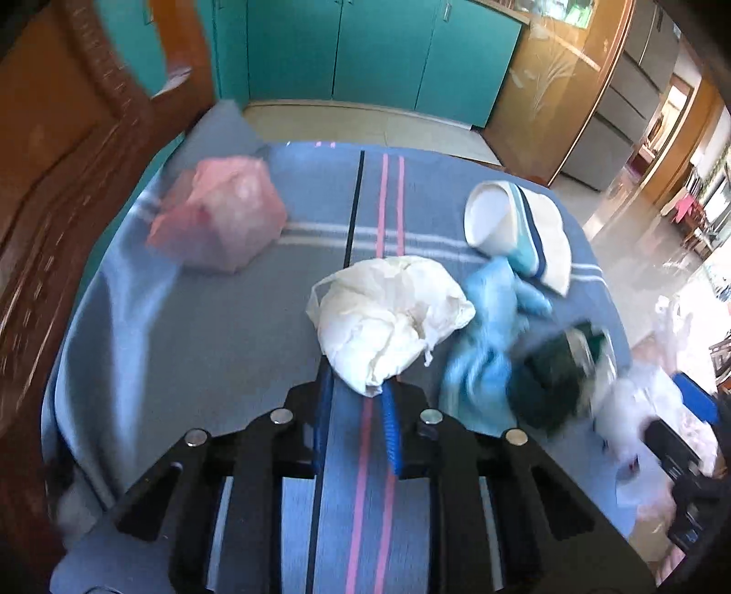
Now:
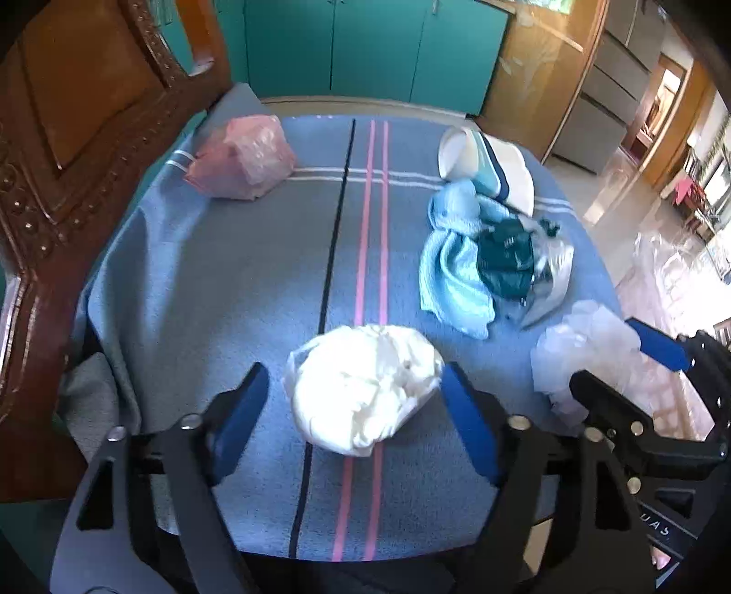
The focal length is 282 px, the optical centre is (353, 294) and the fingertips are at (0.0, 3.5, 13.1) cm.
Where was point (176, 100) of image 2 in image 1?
[132, 136]
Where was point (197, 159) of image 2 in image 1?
[163, 212]
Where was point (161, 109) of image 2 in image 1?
[112, 151]
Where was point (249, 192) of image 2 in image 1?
[227, 263]
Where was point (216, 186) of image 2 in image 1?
[187, 252]
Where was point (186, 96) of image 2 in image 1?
[146, 128]
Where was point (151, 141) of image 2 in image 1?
[97, 201]
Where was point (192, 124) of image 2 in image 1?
[158, 159]
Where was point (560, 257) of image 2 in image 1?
[604, 379]
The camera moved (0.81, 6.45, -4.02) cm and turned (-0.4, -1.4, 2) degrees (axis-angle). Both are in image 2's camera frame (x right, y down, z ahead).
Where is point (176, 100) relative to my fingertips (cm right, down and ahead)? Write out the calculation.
Match in image 1: (132, 136)
Lens distortion: too large to triangulate
Depth by eye ≈ 15.5 cm
Right of the camera ≈ -14.6 cm
Down from the camera ≈ -15.9 cm
Offset = (right, down, depth) − fingertips = (-14.6, -15.9, 15.5) − (0.0, 3.5, 13.1) = (-14.6, -19.4, 2.4) cm
Between the fingers? no
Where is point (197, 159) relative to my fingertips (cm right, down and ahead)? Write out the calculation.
Match in image 1: (163, 212)
Lens distortion: too large to triangulate
Depth by eye ≈ 18.6 cm
Right of the camera ≈ -12.8 cm
Down from the camera ≈ -11.1 cm
Offset = (right, down, depth) − fingertips = (-12.8, -11.1, 18.6) − (0.0, 3.5, 13.1) = (-12.8, -14.6, 5.5) cm
Between the fingers? no
